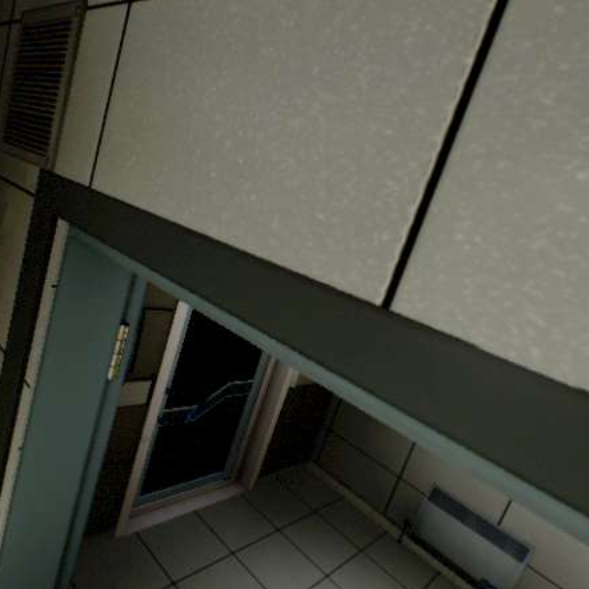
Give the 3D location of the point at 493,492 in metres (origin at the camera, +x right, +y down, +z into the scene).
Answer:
(1.55, 1.55, 3.28)

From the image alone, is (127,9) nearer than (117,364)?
Yes

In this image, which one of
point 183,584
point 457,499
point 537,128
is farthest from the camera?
point 457,499

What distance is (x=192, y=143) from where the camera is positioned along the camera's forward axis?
77 centimetres

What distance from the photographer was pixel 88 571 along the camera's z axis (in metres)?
2.39

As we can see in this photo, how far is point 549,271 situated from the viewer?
411mm

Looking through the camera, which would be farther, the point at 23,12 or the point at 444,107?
the point at 23,12

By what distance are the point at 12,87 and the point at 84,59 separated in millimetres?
474

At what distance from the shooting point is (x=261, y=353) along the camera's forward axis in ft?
11.3

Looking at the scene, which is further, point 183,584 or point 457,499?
point 457,499

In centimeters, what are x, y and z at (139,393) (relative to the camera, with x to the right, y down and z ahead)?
(-90, 58, 241)

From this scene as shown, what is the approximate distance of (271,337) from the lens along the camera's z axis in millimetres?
599

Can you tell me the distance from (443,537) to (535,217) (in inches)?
145

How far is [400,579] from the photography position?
126 inches

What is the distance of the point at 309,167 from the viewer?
23.7 inches

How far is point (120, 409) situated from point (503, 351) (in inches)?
94.8

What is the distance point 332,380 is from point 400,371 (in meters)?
0.11

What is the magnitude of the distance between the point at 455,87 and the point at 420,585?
3762 mm

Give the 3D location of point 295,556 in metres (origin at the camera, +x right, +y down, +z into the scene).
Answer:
(0.00, 1.95, 3.06)

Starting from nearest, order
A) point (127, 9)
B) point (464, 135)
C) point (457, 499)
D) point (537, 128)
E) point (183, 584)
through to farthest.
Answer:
point (537, 128) < point (464, 135) < point (127, 9) < point (183, 584) < point (457, 499)

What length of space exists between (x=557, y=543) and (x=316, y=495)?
75.1 inches

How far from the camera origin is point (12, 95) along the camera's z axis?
4.44ft

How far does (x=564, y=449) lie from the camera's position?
0.38 m
